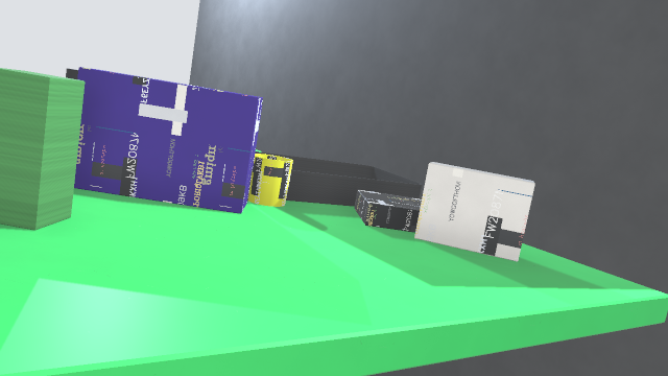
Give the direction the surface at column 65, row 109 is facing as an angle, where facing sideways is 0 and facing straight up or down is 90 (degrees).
Approx. 0°
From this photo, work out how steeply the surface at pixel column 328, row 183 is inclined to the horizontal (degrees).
Approx. 90°
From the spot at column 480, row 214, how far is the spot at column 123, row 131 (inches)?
Approx. 15.0 inches
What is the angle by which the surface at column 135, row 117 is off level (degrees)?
Approx. 90°
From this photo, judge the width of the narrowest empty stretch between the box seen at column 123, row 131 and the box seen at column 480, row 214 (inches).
Approx. 7.5 inches
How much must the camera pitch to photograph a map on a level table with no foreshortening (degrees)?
Approx. 82°
